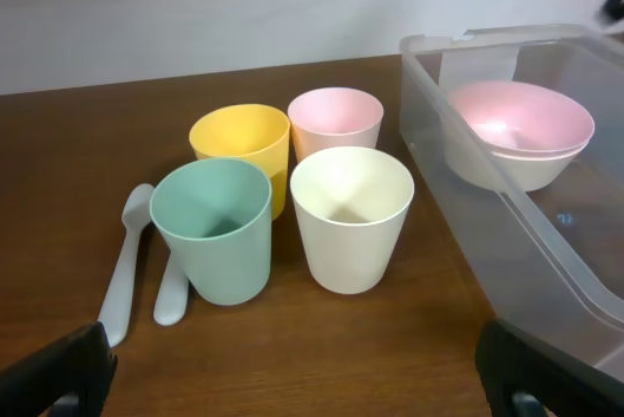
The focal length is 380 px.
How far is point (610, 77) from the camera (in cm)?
33.8
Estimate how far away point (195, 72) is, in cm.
58.5
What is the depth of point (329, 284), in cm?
27.0
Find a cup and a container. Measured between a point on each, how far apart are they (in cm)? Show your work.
Cup: at (350, 184), depth ≈ 27.8 cm
Container: at (582, 226), depth ≈ 31.1 cm
Gap across the image ≈ 19.7 cm
Depth gap = 31.1 − 27.8 = 3.3 cm
Total distance = √(gap across the image² + depth gap²) = √(19.7² + 3.3²) = 20.0 cm
